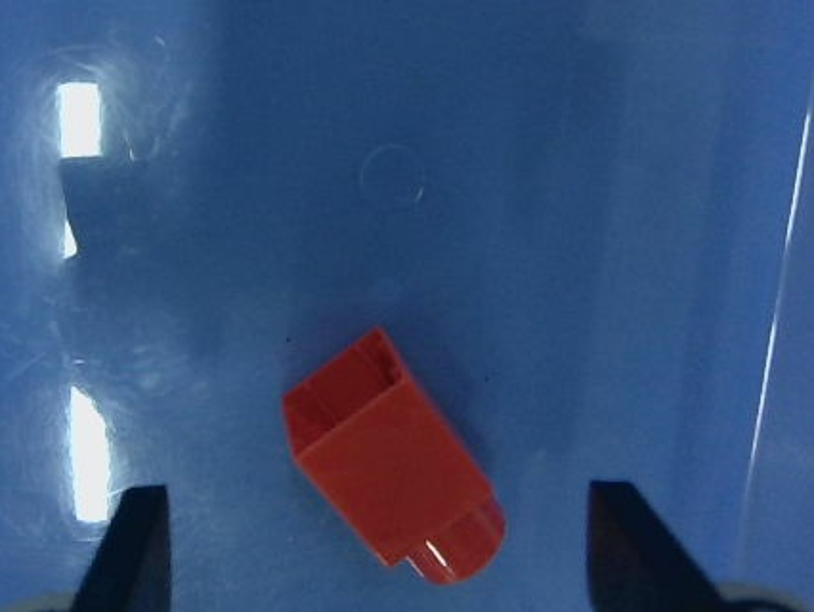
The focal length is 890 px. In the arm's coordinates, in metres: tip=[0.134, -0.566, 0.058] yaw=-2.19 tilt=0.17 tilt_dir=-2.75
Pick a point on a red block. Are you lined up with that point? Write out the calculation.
Red block: at (386, 459)
Where the gripper would land: (341, 433)
Offset right in the picture ≈ 0.010 m
Offset up in the picture ≈ -0.007 m
Picture right, in the arm's axes = (cos(yaw), sin(yaw)) = (cos(-2.19), sin(-2.19)) = (-0.580, -0.814)
Picture up, in the arm's axes = (-sin(yaw), cos(yaw)) = (0.814, -0.580)
Move = offset right · picture right + offset up · picture up = 0.010 · (-0.580, -0.814) + (-0.007) · (0.814, -0.580) = (-0.011, -0.004) m
Target = tip + move = (0.134, -0.566) + (-0.011, -0.004) = (0.123, -0.570) m
Length of the move = √((-0.011)² + (-0.004)²) = 0.012 m
Lined up (within 0.02 m)? 0.012 < 0.02, so yes
